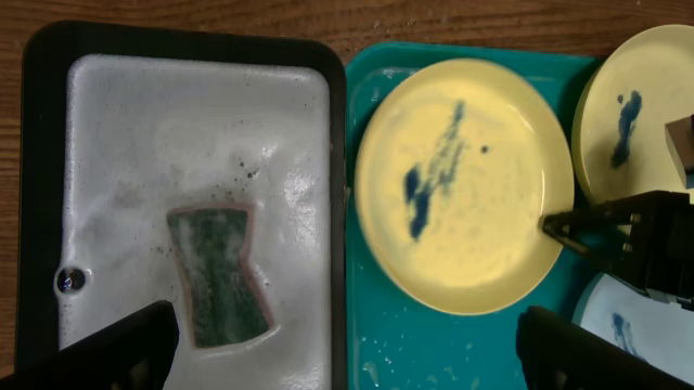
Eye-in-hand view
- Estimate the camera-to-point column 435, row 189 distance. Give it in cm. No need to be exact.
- 28 cm
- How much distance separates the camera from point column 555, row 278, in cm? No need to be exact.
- 30 cm
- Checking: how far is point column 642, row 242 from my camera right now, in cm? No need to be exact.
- 22 cm
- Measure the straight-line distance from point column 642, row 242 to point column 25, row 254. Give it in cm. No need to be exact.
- 38 cm
